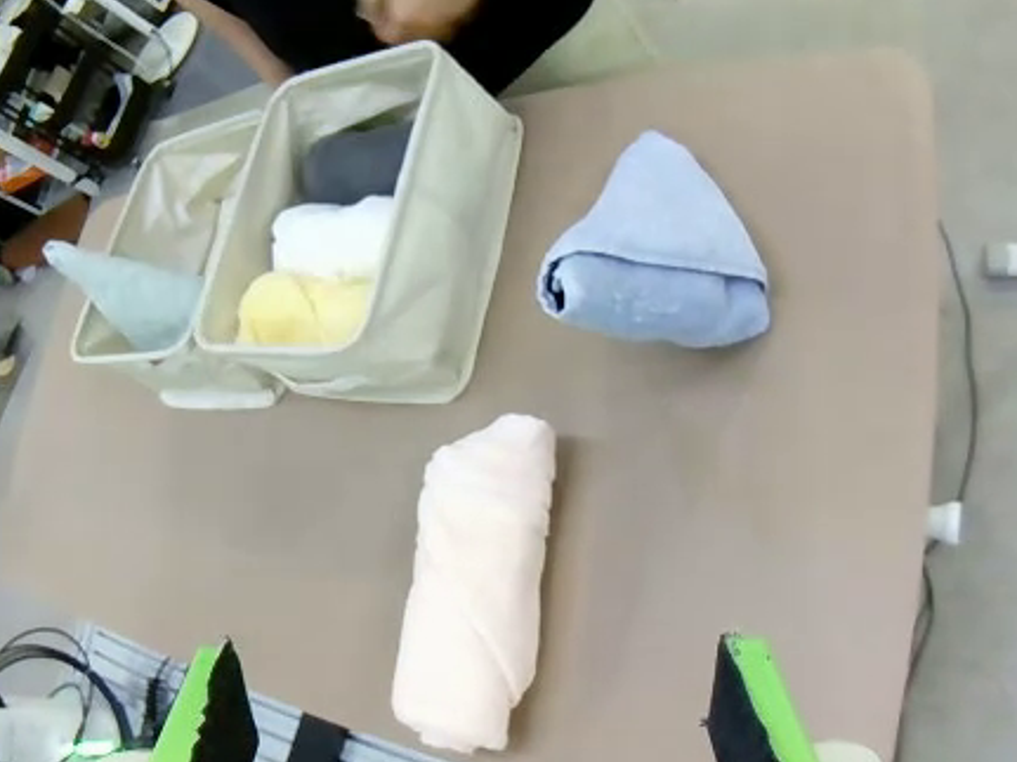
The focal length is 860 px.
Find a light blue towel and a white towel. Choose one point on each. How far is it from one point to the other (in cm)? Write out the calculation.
Light blue towel: at (659, 265), depth ≈ 50.9 cm
White towel: at (470, 638), depth ≈ 57.0 cm
Offset across the image ≈ 26.9 cm
Depth offset = 57.0 - 50.9 = 6.1 cm
Total distance = √(offset across the image² + depth offset²) = √(26.9² + 6.1²) = 27.6 cm
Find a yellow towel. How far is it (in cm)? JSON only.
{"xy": [286, 307], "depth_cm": 74.8}
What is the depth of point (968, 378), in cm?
131.6
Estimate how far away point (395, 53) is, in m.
0.70
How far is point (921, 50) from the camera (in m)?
1.52
